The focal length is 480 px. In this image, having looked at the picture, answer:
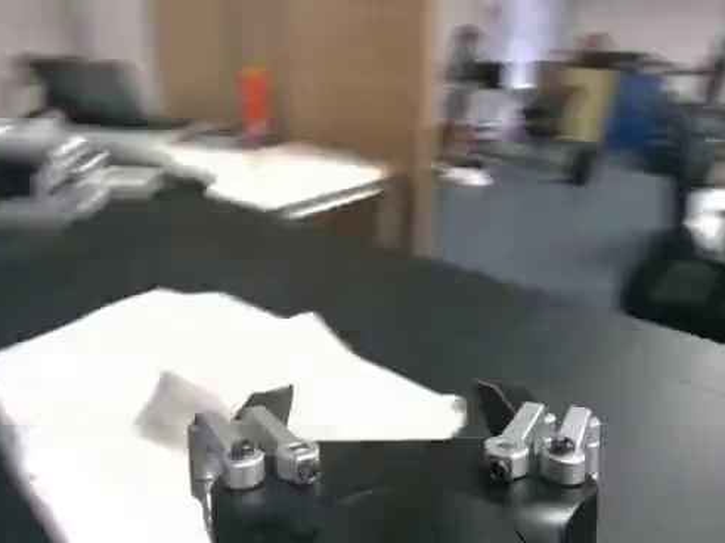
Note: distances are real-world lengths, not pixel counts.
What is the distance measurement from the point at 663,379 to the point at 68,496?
483 millimetres

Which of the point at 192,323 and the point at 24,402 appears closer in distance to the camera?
the point at 24,402

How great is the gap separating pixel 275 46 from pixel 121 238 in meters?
1.135

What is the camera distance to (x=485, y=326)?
52.2 centimetres

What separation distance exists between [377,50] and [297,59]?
28.4cm

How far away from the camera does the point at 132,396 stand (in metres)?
0.385

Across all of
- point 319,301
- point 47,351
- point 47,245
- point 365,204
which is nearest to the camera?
point 47,351

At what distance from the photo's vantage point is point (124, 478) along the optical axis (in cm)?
30.8

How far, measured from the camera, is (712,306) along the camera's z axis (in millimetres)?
1313

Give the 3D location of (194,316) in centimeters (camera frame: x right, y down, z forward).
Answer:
(-17.7, 4.7, 50.6)

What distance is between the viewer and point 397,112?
1.523 metres

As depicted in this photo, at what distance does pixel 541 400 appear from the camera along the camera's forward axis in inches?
15.92

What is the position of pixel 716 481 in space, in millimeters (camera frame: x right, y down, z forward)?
(245, 145, 326)

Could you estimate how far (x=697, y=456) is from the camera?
34.8 centimetres

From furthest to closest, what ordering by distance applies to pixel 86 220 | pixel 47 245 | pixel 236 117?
1. pixel 236 117
2. pixel 86 220
3. pixel 47 245

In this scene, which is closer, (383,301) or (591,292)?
(383,301)

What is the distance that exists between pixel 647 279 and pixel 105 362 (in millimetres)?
1469

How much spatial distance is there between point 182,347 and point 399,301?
0.812 feet

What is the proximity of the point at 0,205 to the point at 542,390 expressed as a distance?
407 millimetres

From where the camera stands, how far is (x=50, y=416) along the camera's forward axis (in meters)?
0.361

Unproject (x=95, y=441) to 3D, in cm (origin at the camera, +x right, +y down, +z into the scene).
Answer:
(-19.0, 12.1, 33.8)

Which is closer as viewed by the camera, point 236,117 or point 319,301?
point 319,301

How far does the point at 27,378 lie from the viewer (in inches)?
15.83
